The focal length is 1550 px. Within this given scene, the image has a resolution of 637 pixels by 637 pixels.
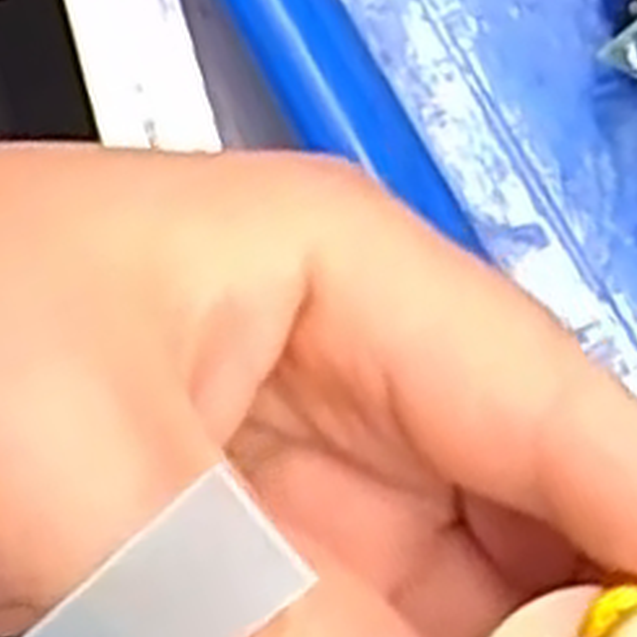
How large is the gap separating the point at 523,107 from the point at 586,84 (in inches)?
0.47

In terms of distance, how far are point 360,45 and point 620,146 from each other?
0.048 metres

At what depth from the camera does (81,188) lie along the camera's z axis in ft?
0.553

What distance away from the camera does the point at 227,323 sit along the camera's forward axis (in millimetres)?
162

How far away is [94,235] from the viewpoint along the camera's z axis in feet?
0.538

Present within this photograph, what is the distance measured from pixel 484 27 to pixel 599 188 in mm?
35

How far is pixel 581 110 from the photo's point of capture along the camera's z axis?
0.265 metres

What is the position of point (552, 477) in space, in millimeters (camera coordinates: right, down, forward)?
(23, 15, 152)

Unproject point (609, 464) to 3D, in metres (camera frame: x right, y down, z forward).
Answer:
(0.028, 0.014, 0.149)

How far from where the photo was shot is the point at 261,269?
16.3cm

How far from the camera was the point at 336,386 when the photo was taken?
166 millimetres

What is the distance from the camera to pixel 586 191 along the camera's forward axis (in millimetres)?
262

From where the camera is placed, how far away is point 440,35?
26.7 centimetres

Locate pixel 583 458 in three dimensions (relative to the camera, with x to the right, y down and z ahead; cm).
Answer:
(2.5, 1.3, 15.0)

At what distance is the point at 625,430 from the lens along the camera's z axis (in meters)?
0.150
